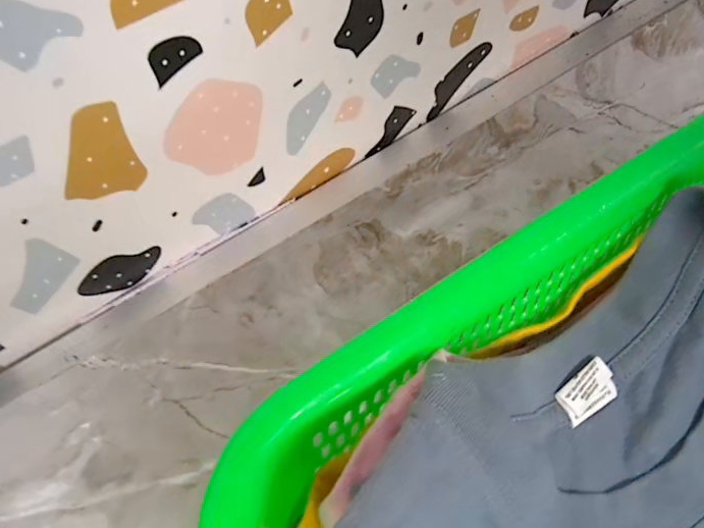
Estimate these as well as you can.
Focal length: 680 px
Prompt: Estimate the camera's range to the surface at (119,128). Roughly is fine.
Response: Roughly 31 cm

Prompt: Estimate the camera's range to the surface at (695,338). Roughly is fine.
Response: Roughly 28 cm

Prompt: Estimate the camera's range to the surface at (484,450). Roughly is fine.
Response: Roughly 23 cm

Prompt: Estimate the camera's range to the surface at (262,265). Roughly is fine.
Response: Roughly 39 cm

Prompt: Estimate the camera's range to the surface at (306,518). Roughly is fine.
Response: Roughly 25 cm

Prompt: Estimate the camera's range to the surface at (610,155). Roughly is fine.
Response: Roughly 47 cm

